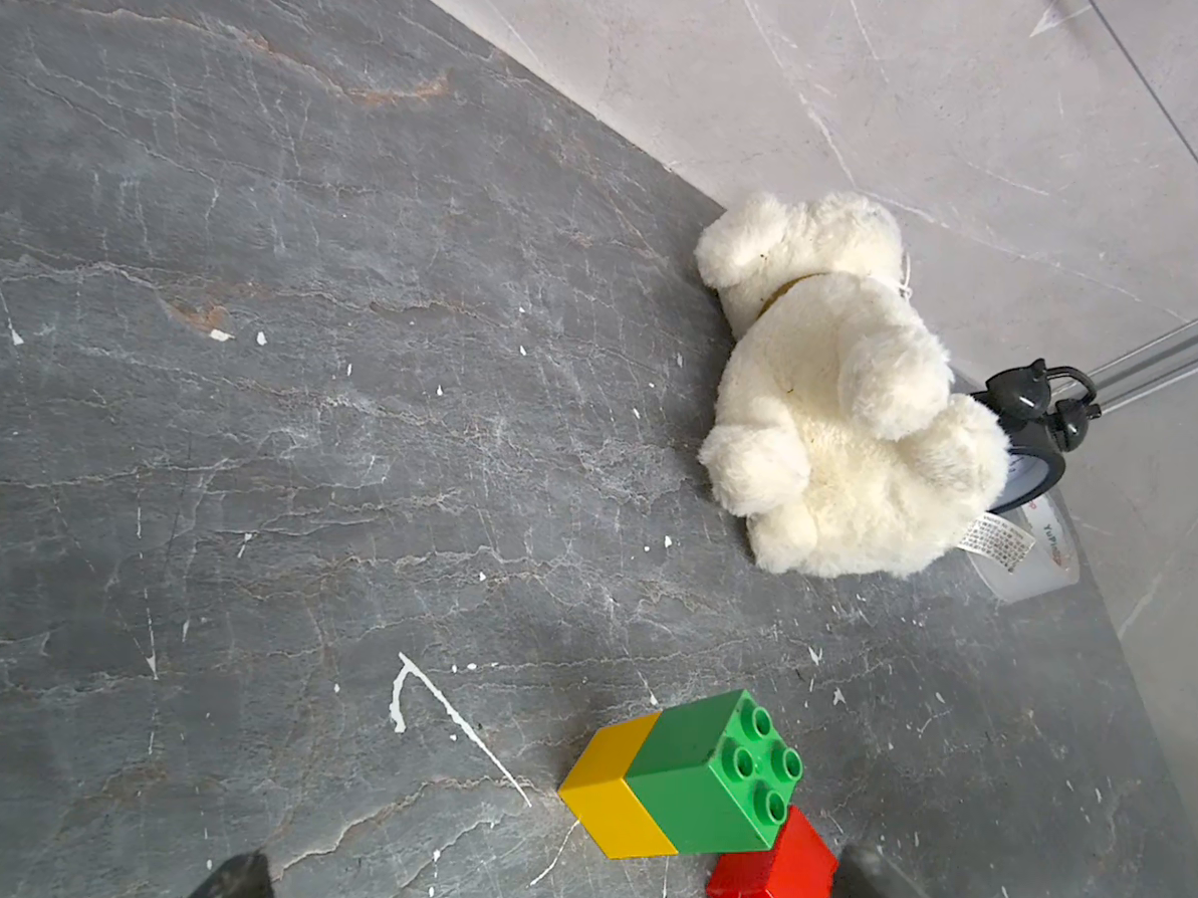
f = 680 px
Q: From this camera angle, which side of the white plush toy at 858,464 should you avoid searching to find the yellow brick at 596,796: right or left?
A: Right.
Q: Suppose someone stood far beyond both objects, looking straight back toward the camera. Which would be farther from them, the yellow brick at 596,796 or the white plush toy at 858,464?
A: The yellow brick.
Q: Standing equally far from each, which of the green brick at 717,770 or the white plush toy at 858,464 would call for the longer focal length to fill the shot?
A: The green brick.
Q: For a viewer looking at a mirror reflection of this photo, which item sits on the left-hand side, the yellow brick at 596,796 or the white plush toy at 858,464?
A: The white plush toy.
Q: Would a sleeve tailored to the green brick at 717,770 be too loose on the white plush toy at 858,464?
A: No.
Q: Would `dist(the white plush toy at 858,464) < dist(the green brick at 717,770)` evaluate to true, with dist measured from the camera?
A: No.
